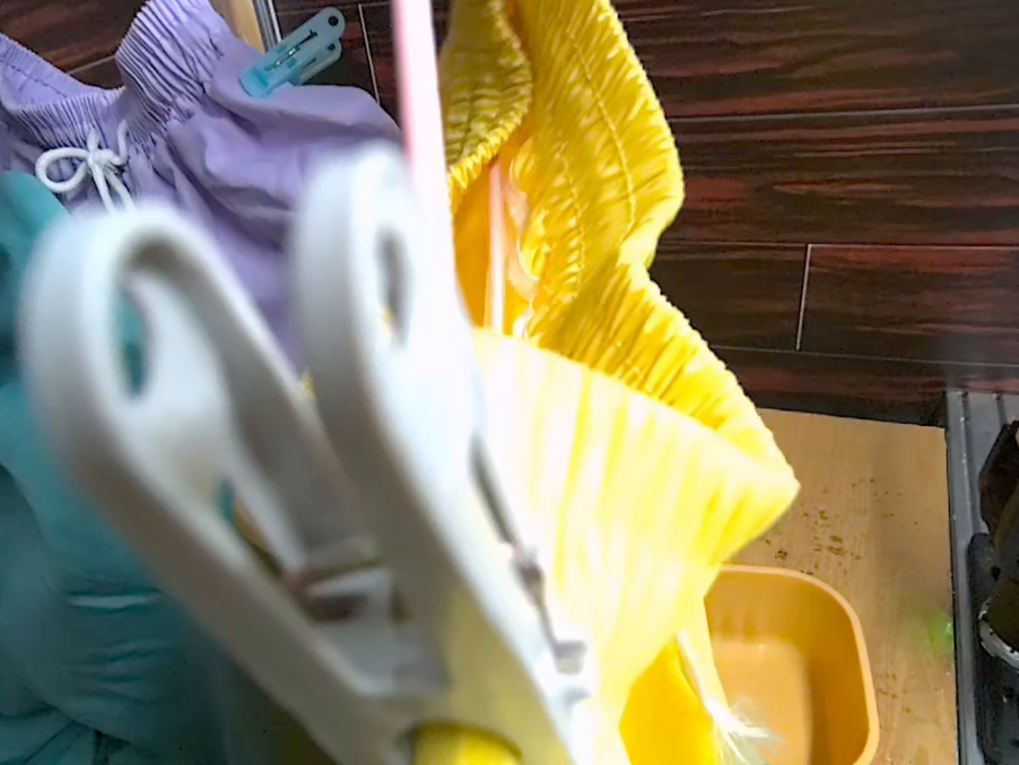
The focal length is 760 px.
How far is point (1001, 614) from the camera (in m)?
0.50
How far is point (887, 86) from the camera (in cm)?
62.6
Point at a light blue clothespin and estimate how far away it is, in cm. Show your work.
Position in the image: (310, 49)
Edges: (252, 95), (345, 22)
Span in pixels = √((345 - 252)² + (95 - 22)²) = 118 px
Actual span ≈ 5.4 cm
Distance from the camera = focal length × actual span / span in pixels = 760 × 5.4 / 118 = 34.8 cm
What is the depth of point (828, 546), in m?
0.63
